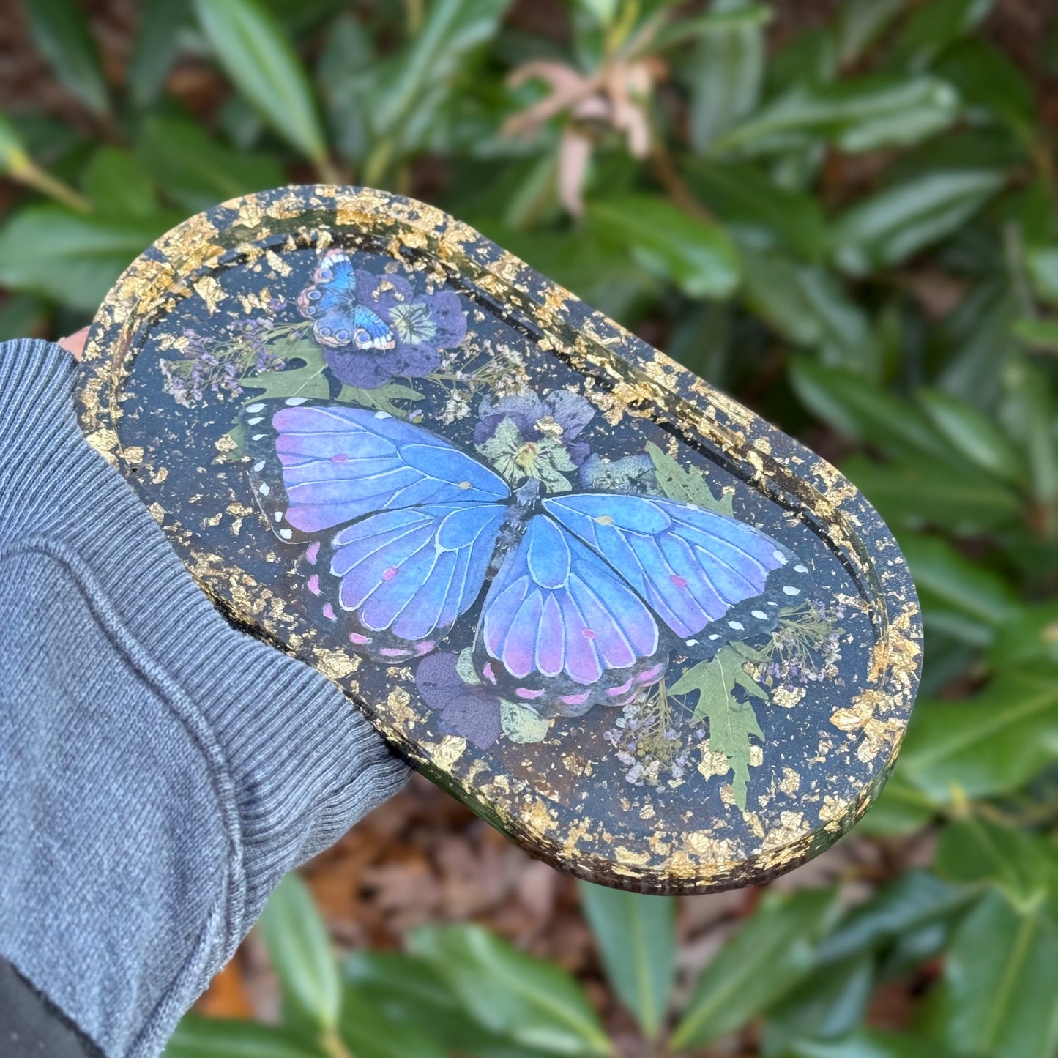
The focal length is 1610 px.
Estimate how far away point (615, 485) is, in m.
0.317
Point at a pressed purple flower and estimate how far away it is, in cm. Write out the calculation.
Pixel: (405, 329)
Opposite edges: (334, 373), (458, 295)
Span in the image = √((458 - 334)² + (373 - 295)²) = 146 px
Actual span ≈ 3.0 cm
Distance from the camera = focal length · actual span / span in the image = 1610 · 3.0 / 146 = 33.1 cm
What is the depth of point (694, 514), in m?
0.313
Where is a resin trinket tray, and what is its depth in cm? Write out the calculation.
Pixel: (511, 535)
Opposite edges: (130, 269), (873, 789)
Span in the image = √((873 - 130)² + (789 - 269)²) = 907 px
Actual span ≈ 17.4 cm
Distance from the camera = focal length · actual span / span in the image = 1610 · 17.4 / 907 = 30.9 cm
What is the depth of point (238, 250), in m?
0.331
